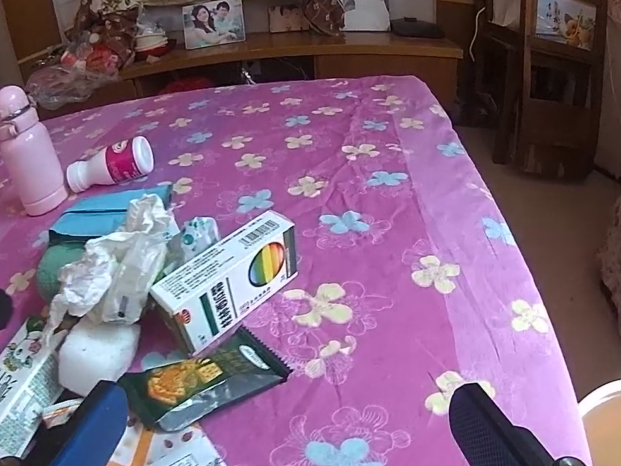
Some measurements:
Could you estimate how far the medicine box at [230, 285] is from the camera, in millimeters? 241 mm
how wide would u say the medicine box at [230, 285] is
Use millimeters. 53 mm
what depth is the milk carton at [4, 391] at
Use millimeters. 188 mm
Find the depth of the purple flowered table at [393, 176]. Use millimeters. 395 mm
